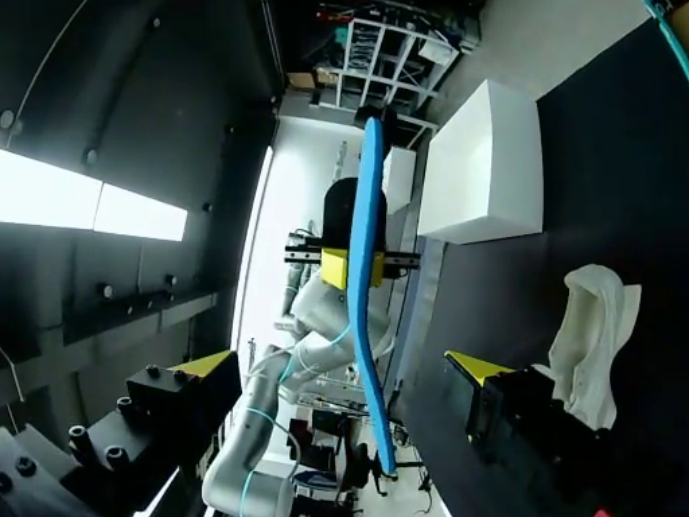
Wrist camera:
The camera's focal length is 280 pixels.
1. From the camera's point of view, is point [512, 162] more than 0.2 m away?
Yep
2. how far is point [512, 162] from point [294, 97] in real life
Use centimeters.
534.4 cm
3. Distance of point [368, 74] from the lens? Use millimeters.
3371 mm
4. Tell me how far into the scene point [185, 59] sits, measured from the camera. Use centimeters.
241.0 cm
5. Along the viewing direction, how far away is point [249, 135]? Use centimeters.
472.3 cm
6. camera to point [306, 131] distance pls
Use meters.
4.886 m
